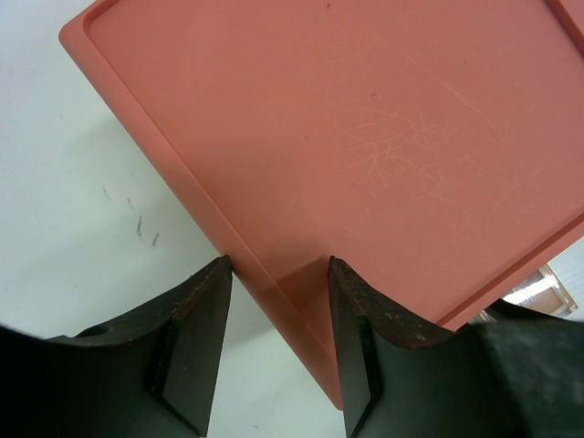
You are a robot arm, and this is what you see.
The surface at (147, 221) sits 30 centimeters from the camera.
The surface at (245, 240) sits 15 centimeters from the camera.
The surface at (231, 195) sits 15 centimeters from the camera.
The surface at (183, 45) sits 15 centimeters from the camera.
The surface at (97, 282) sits 30 centimeters from the camera.
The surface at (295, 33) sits 15 centimeters from the camera.
